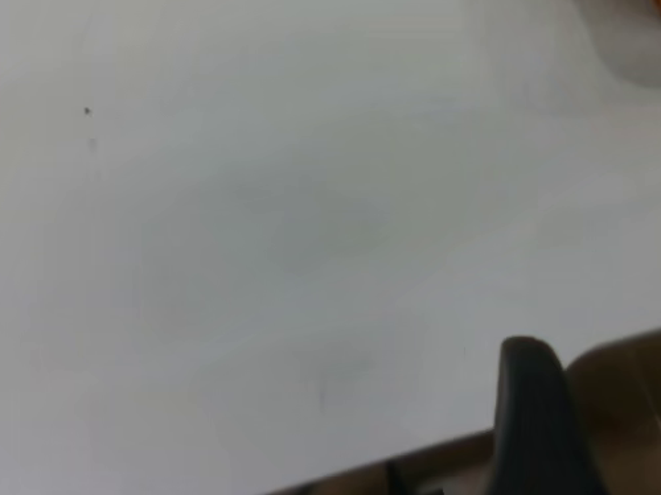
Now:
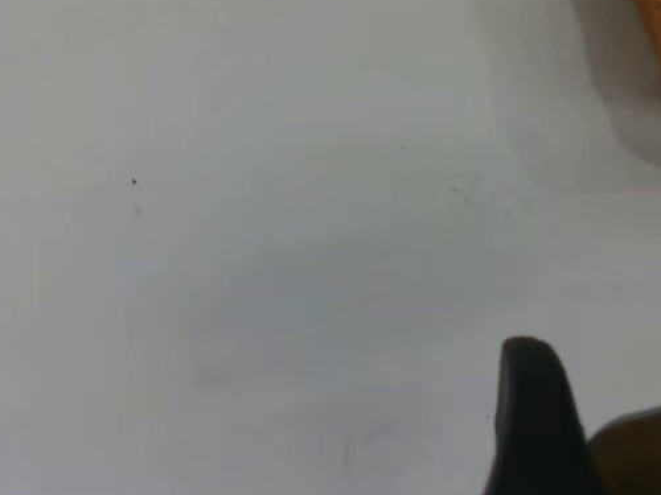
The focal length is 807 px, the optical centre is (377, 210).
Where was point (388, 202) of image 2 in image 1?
[358, 130]
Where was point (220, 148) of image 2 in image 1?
[176, 73]
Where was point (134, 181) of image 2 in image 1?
[86, 111]
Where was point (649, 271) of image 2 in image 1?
[629, 197]
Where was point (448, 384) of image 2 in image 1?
[425, 320]
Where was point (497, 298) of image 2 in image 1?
[474, 230]
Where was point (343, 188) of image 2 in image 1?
[310, 115]
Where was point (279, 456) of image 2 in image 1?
[254, 397]
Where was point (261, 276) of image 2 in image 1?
[227, 212]
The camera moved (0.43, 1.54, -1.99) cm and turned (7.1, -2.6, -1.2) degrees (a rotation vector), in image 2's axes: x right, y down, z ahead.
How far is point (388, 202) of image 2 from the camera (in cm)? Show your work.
Match in image 1: (358, 130)
Lens distortion: small
Corrected for the turn = (358, 130) rotated by (-7.1, 2.6, 1.2) degrees = (395, 230)
Parallax in y = 230 − 202 = 28 px
Pixels from centre = 230 − 210 = 20 px
Depth = (focal length × move down − pixels from centre × move ahead) ÷ parallax = (807 × 1.54 − 20 × (-1.99)) ÷ 28 = (1242.78 − (-39.8)) ÷ 28 = 1282.58 ÷ 28 = 45.8 cm
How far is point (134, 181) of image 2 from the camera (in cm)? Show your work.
Match in image 1: (86, 111)
Lens distortion: small
Corrected for the turn = (86, 111) rotated by (-7.1, 2.6, 1.2) degrees = (130, 207)
Parallax in y = 207 − 181 = 26 px
Pixels from centre = 207 − 210 = -3 px
Depth = (focal length × move down − pixels from centre × move ahead) ÷ parallax = (807 × 1.54 − (-3) × (-1.99)) ÷ 26 = (1242.78 − 5.97) ÷ 26 = 1236.81 ÷ 26 = 47.6 cm
